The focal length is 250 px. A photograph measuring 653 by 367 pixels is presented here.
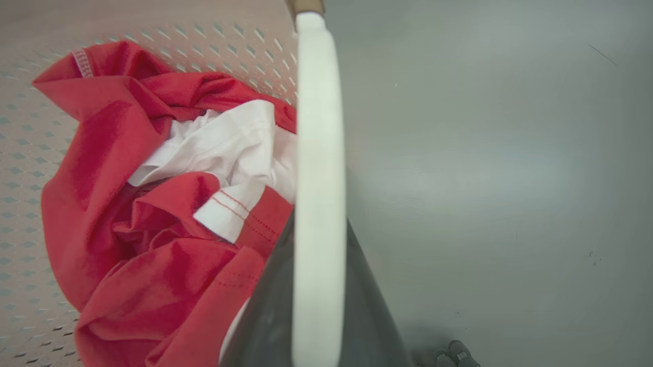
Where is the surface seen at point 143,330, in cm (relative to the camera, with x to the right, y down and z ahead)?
(-10.5, 7.3, 13.9)

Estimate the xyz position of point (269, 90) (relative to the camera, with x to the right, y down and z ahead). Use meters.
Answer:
(-0.045, -0.086, 0.190)

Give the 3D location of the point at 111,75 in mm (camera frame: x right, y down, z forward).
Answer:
(-142, -84, 158)

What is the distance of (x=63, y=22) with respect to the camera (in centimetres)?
14.9

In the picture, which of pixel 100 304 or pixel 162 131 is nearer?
pixel 100 304

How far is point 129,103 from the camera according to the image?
0.485ft

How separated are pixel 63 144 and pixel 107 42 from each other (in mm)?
95

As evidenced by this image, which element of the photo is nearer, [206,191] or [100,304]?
[100,304]

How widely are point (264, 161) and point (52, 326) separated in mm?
174

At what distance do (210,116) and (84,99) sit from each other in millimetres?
71

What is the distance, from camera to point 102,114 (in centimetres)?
14.2

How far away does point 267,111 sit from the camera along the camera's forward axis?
0.168 metres

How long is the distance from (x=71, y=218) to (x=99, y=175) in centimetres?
3.1

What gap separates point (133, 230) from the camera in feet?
0.505

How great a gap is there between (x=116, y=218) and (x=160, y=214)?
0.082 feet

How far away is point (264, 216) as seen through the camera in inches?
6.37

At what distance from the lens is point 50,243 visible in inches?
5.78

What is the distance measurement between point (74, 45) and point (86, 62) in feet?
0.121

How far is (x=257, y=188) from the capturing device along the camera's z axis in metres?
0.163

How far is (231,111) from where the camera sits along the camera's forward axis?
0.164 metres
